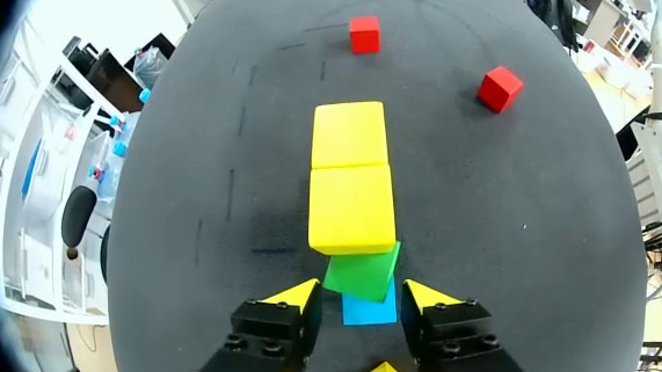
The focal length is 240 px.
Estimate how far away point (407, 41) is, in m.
0.243
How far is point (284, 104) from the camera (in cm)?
21.9
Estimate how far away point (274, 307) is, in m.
0.082
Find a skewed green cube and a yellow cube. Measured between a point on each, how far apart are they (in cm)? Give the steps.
Skewed green cube: pixel (363, 277), depth ~ 10.6 cm
Yellow cube: pixel (350, 211), depth ~ 8.6 cm
Offset in the image plane ~ 3.2 cm
Depth offset = 10.6 - 8.6 = 2.0 cm
Straight-line distance = sqrt(offset in the image plane**2 + depth offset**2) = sqrt(3.2**2 + 2.0**2) = 3.8 cm
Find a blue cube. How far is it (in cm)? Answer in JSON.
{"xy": [361, 312], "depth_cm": 12.6}
